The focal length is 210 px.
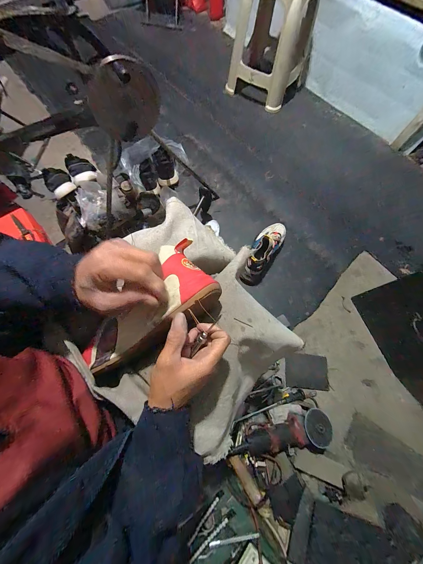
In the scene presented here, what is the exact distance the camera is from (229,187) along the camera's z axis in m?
0.937

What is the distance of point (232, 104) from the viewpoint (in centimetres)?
106.9

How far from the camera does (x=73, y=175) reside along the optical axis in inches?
29.85

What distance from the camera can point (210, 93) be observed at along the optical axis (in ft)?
3.514

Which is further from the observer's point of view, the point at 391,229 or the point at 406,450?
the point at 391,229

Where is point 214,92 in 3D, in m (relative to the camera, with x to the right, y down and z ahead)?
(0.017, -0.942, 1.069)

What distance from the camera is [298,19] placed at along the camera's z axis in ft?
2.590

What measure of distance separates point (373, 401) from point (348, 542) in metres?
0.364

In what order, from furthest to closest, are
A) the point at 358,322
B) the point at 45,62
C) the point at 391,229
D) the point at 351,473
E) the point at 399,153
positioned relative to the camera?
the point at 399,153 > the point at 391,229 > the point at 358,322 > the point at 351,473 > the point at 45,62

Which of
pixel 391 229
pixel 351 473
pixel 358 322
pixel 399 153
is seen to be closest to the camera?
pixel 351 473

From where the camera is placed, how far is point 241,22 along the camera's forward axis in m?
0.915

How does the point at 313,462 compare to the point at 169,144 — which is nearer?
the point at 313,462

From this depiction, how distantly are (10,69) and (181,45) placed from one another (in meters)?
1.150

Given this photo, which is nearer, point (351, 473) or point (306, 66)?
point (351, 473)

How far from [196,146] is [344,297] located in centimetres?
87.1

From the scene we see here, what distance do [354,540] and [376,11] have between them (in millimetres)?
1682

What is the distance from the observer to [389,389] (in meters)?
0.708

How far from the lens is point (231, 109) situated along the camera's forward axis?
107.5 centimetres

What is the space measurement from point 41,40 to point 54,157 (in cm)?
67.8

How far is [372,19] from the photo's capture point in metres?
0.816

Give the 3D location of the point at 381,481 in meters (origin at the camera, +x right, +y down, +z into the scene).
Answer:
(0.477, 0.558, 0.601)

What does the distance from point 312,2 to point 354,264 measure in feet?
3.215

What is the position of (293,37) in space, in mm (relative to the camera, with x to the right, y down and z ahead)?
(318, -949, 834)
